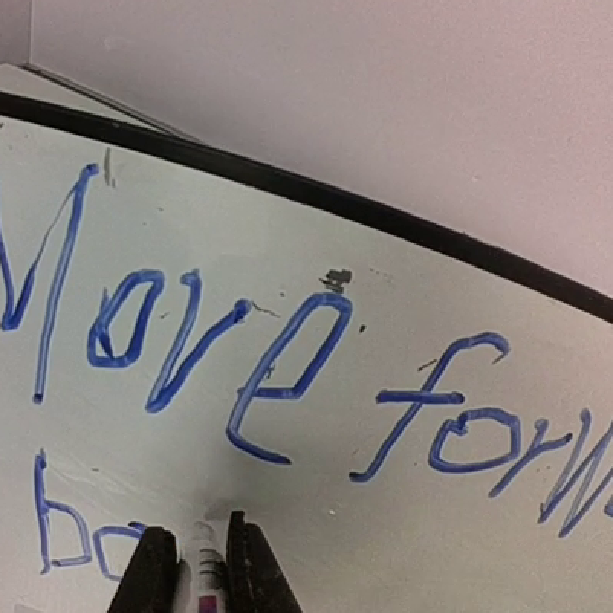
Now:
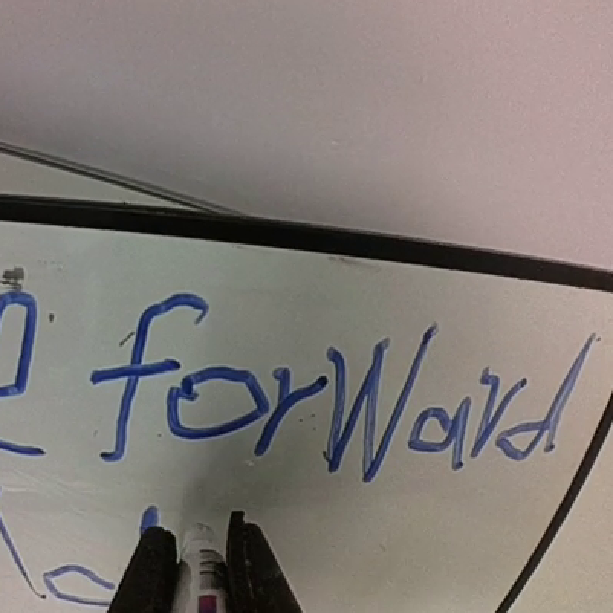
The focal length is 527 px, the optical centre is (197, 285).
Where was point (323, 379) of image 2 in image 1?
[569, 436]
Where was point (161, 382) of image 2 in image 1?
[440, 413]
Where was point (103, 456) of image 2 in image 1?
[351, 475]
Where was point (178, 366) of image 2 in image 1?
[462, 400]
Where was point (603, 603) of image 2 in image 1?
out of view
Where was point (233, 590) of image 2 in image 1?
on the gripper
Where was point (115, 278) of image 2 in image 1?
[441, 305]
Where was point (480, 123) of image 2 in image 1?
out of view
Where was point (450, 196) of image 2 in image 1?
[586, 275]
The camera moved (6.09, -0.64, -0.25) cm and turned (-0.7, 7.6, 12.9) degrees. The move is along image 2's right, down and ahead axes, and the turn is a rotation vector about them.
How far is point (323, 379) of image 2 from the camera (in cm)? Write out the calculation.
In image 1: (569, 436)
Lens distortion: too large to triangulate
Estimated depth: about 13.4 cm
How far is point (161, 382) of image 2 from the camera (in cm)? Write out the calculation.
In image 1: (440, 413)
Lens distortion: too large to triangulate
Estimated depth: about 13.3 cm
